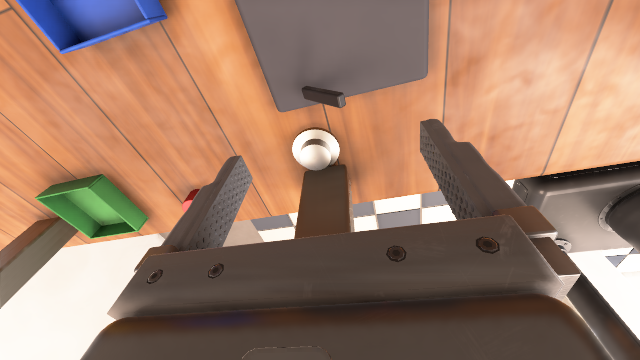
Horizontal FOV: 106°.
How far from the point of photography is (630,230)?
467mm

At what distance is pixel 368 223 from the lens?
5.916ft

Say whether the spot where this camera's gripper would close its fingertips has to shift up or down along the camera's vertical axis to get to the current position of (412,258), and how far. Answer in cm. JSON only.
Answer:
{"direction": "down", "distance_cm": 3.6}

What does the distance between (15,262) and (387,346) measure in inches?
22.31

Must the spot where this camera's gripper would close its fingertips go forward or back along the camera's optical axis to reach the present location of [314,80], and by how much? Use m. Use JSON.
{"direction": "forward", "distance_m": 0.090}

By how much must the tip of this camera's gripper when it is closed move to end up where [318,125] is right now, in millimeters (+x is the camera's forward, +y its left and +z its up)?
(139, 7, 48)

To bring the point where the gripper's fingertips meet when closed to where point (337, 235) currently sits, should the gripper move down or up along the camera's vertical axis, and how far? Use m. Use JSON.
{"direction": "down", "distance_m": 0.033}

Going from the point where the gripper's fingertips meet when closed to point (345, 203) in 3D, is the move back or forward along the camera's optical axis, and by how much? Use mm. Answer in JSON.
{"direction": "forward", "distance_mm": 113}

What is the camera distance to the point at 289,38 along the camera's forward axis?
221 millimetres

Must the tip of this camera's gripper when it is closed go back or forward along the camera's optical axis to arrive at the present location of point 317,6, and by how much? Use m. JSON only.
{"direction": "forward", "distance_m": 0.052}

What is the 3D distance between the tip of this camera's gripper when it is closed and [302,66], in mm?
126

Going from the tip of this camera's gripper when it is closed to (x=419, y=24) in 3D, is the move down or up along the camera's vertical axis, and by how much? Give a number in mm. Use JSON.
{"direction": "up", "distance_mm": 117}

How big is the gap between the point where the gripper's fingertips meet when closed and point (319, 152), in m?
0.14

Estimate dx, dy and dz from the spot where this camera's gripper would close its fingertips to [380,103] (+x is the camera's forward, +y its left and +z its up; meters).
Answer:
(0.118, -0.063, 0.068)

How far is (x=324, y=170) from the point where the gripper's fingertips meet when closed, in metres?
0.17

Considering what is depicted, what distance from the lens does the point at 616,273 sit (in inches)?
59.48

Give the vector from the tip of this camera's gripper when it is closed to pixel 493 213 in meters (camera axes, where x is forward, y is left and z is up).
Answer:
(-0.076, -0.050, -0.028)

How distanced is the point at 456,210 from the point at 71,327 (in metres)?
2.09

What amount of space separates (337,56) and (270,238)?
1.89m

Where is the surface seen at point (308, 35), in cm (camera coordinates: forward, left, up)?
(21.9, 1.0, 13.0)
